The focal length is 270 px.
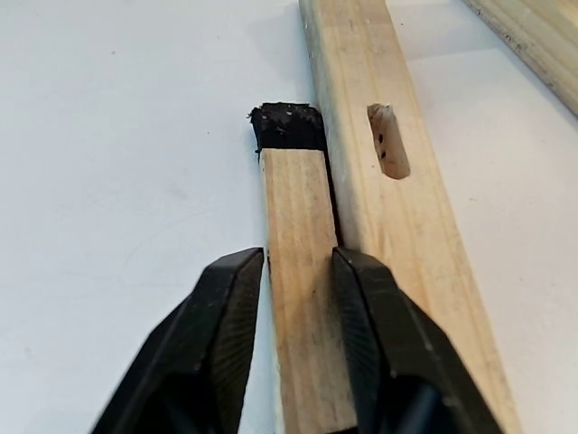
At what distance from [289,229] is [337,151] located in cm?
3.8

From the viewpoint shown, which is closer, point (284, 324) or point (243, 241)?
point (284, 324)

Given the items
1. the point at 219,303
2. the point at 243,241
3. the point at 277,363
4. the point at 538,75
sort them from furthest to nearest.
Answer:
the point at 538,75 → the point at 243,241 → the point at 277,363 → the point at 219,303

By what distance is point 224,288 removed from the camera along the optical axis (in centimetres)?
6.8

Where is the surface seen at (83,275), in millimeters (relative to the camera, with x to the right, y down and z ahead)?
(-83, 15, 108)

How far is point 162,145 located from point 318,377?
0.392 feet

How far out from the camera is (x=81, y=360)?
99 millimetres

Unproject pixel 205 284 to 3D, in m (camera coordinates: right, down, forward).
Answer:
(-0.023, 0.012, 0.070)

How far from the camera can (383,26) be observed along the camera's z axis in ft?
0.426

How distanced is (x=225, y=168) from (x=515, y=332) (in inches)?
5.42

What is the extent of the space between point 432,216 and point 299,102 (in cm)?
8.8

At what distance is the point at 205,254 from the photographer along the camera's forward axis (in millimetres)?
113

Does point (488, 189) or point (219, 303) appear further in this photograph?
point (488, 189)

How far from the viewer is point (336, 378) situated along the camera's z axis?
86mm

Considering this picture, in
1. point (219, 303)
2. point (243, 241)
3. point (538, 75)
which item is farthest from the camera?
point (538, 75)

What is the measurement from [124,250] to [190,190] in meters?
0.036

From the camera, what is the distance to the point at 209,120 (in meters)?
0.135

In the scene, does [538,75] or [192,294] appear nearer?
[192,294]

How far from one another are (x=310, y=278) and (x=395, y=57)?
0.104 meters

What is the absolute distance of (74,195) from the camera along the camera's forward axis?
0.119 metres

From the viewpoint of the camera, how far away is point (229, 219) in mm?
118

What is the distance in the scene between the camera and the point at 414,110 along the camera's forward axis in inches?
4.52

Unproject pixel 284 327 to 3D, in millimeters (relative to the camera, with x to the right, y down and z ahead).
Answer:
(-3, 30, 90)
